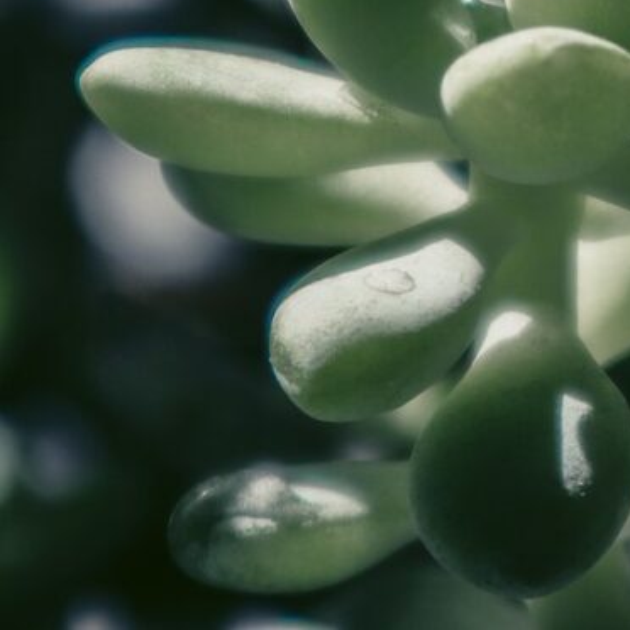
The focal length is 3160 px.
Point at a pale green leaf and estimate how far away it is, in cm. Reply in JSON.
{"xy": [249, 110], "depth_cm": 19.1}
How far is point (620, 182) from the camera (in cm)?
19.3
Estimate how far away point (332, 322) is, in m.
0.179
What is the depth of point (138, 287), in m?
0.279
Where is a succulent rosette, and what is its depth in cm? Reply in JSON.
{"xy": [529, 188], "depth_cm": 19.7}
